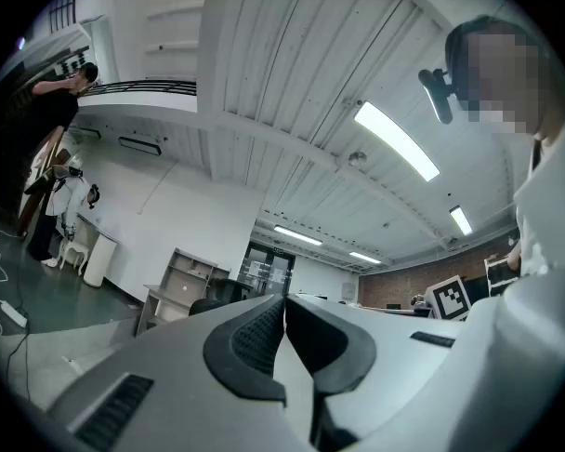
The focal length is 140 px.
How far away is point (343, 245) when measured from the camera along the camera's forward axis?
3585mm

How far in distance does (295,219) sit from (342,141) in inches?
77.60

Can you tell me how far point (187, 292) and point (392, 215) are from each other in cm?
365.8

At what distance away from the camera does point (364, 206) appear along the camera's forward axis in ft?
7.54

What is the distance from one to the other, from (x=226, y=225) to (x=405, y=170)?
2.76 m

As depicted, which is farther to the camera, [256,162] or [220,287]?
[256,162]

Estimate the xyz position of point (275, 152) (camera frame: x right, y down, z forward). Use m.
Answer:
(-0.098, -1.028, 1.814)

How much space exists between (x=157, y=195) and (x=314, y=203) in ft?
9.28

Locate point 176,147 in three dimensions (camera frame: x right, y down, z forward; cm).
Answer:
(-190.4, -141.0, 196.3)

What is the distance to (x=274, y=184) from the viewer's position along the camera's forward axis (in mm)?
2386

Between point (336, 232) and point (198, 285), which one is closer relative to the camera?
point (198, 285)

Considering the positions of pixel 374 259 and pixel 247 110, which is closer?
pixel 247 110

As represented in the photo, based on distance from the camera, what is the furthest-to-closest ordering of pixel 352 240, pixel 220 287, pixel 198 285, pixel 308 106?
pixel 352 240
pixel 198 285
pixel 308 106
pixel 220 287

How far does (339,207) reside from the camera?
2.50m

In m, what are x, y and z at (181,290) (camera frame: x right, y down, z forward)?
(-1.409, 0.902, 1.609)

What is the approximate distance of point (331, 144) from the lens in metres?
1.54

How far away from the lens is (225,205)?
2.27m

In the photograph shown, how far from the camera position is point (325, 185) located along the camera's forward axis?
7.011 feet

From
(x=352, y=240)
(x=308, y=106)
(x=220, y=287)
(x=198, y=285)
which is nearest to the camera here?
(x=220, y=287)

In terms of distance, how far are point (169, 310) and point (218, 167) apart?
2324 millimetres

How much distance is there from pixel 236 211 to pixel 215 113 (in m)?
1.46

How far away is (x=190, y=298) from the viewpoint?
5.292ft

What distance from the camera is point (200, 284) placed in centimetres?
172.8
